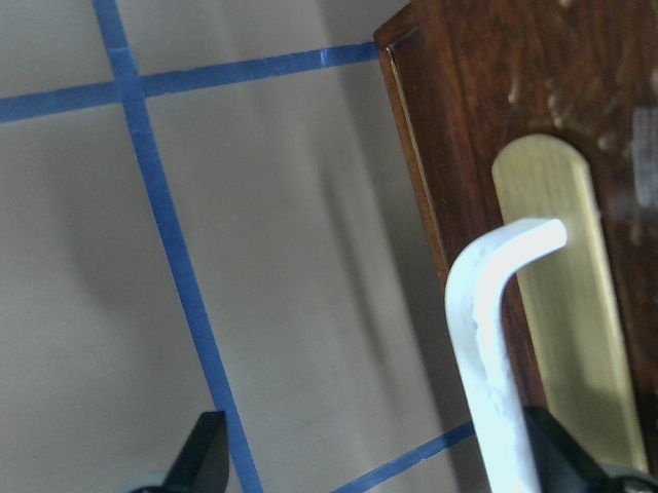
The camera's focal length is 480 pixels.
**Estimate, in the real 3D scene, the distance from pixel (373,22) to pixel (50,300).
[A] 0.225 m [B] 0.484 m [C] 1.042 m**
[A] 0.225 m

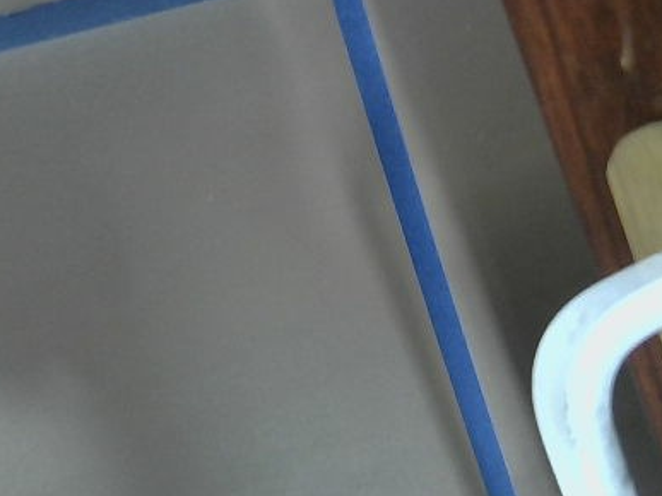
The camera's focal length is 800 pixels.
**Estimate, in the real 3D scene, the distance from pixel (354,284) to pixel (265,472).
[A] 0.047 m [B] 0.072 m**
[B] 0.072 m

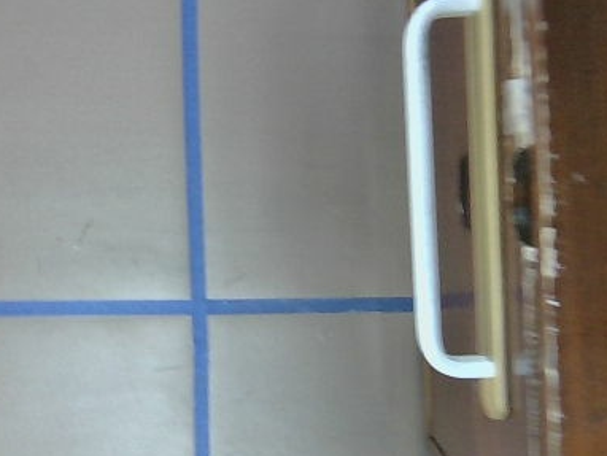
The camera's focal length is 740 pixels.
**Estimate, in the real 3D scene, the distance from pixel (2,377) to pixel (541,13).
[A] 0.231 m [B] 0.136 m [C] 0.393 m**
[C] 0.393 m

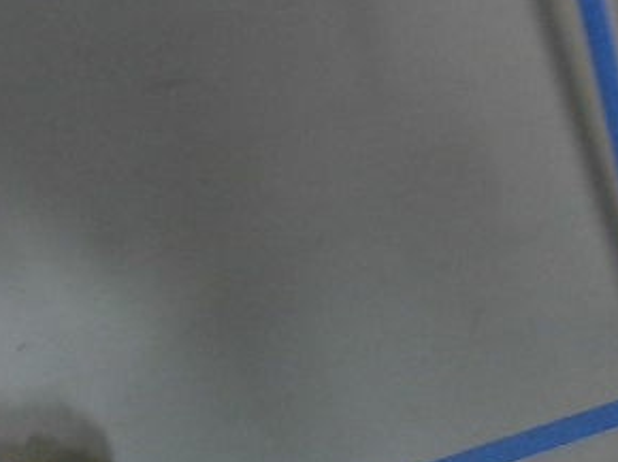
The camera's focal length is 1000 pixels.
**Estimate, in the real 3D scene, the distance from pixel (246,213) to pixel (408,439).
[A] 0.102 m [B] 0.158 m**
[A] 0.102 m

